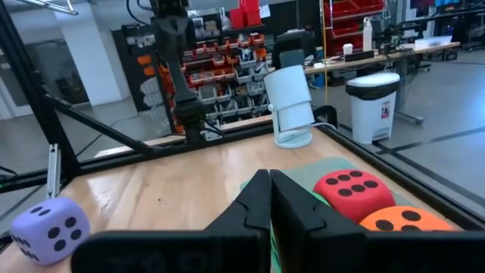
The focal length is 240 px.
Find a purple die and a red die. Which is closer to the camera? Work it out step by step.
Purple die: pixel (49, 230), depth ≈ 37.6 cm
Red die: pixel (358, 194), depth ≈ 30.2 cm
Depths: 30.2 < 37.6
Closer to the camera: red die
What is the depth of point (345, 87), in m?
2.19
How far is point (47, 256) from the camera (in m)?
0.38
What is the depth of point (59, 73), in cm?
468.5
